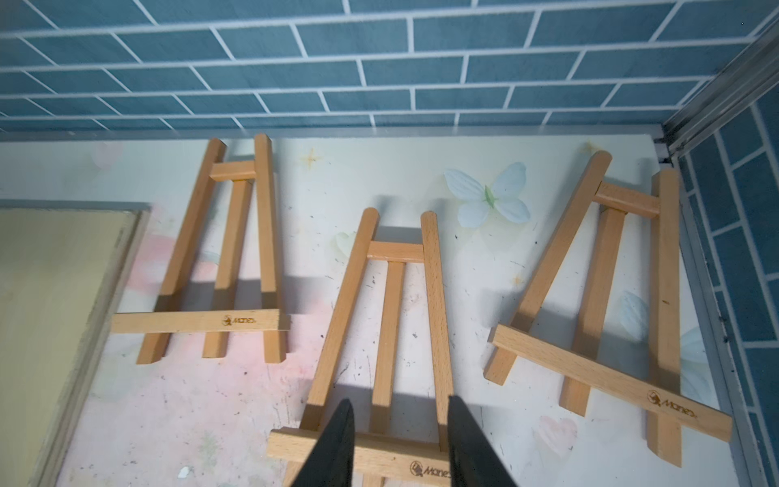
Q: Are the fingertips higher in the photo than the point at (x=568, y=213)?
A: no
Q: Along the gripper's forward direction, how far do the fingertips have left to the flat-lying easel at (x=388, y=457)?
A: roughly 0.077m
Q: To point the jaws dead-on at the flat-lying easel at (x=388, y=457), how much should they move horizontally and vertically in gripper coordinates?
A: left 0.006m; down 0.169m
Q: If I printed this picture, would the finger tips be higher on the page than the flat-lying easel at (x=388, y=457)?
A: yes
